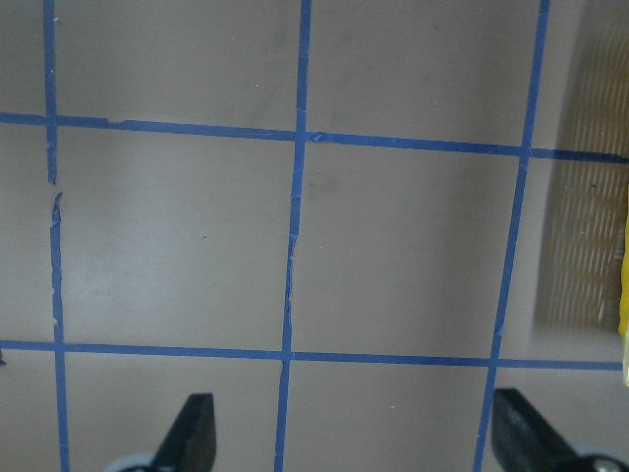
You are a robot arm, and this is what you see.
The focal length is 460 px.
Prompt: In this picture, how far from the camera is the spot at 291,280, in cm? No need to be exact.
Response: 50

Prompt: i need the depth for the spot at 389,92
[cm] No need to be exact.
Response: 46

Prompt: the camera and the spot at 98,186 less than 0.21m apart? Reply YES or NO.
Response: NO.

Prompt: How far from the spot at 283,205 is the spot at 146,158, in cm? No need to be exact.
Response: 14

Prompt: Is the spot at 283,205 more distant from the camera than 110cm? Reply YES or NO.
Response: NO.

